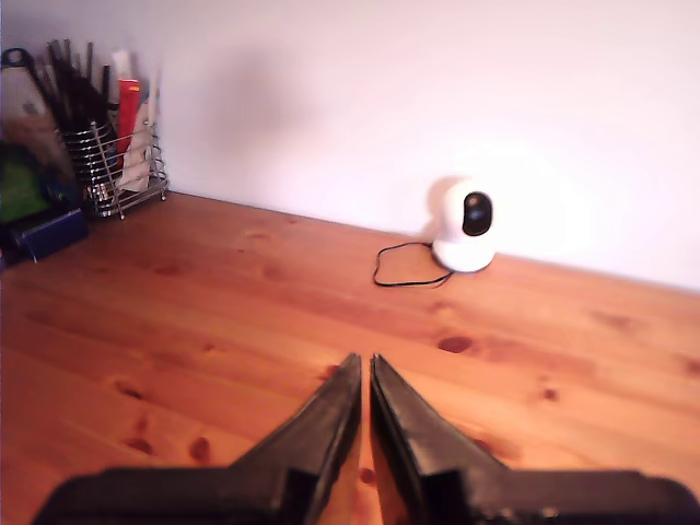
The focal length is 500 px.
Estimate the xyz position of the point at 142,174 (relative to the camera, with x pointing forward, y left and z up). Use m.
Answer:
(0.863, 0.369, 0.152)

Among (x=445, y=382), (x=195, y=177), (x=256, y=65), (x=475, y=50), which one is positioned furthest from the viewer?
(x=195, y=177)

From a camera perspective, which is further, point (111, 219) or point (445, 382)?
point (111, 219)

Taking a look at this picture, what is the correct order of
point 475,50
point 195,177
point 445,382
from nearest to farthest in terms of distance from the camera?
point 445,382
point 475,50
point 195,177

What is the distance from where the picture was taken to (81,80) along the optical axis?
0.770m

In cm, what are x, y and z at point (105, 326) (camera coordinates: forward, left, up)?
(59.9, 30.0, -7.7)

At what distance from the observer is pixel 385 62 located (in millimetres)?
657

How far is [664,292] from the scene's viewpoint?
0.654m

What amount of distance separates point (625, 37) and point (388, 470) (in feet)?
1.964

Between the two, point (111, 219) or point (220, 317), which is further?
point (111, 219)

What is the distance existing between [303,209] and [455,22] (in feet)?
1.231

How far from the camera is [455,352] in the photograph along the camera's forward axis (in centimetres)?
55.7

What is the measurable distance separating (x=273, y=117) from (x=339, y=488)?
2.419ft

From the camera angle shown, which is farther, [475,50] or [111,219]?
[111,219]

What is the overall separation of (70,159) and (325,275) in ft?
1.493

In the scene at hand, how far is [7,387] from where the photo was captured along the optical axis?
1.684 feet

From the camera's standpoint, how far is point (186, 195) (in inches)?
36.21

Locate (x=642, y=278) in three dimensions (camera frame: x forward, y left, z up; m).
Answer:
(0.672, -0.384, -0.022)

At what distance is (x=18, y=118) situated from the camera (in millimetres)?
782

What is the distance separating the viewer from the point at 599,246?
0.673 m

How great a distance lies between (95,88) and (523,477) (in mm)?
963

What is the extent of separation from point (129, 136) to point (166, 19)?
190 mm

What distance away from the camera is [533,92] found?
60.6cm
